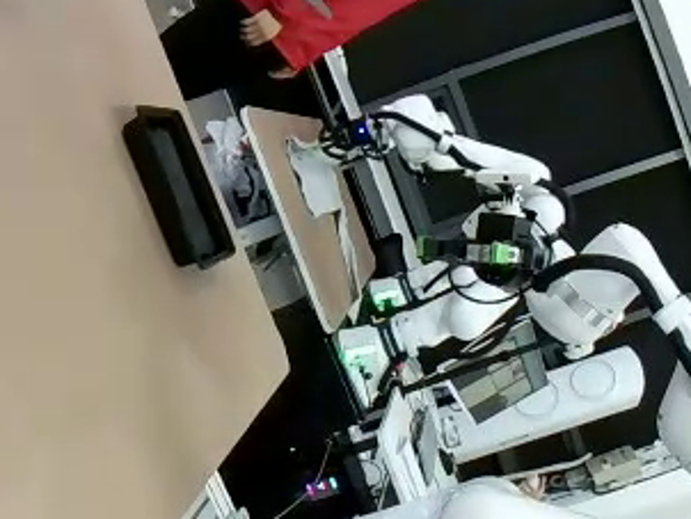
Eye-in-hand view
Input: Which of the spot at (x=536, y=69) or the spot at (x=307, y=456) is the shorter distance from the camera?
[A] the spot at (x=307, y=456)
[B] the spot at (x=536, y=69)
Output: [A]
Input: Which has the larger depth value, the spot at (x=284, y=147) or the spot at (x=168, y=451)?
[A] the spot at (x=168, y=451)
[B] the spot at (x=284, y=147)
Output: [B]
Input: Which is nearer to us in this shot, the spot at (x=527, y=218) or the spot at (x=429, y=403)?
[A] the spot at (x=527, y=218)
[B] the spot at (x=429, y=403)
Output: [A]
Input: So how far away from us is the spot at (x=65, y=200) in this picture?
[A] 1.41m
[B] 0.69m
Output: [B]
Input: Estimate the real-world distance between the spot at (x=536, y=69) and the spot at (x=284, y=147).
[A] 2.87m
[B] 1.98m
Output: [A]
Input: How far does the spot at (x=527, y=218) sit from the spot at (x=429, y=403)?
[A] 2.81m
[B] 1.87m
Output: [B]
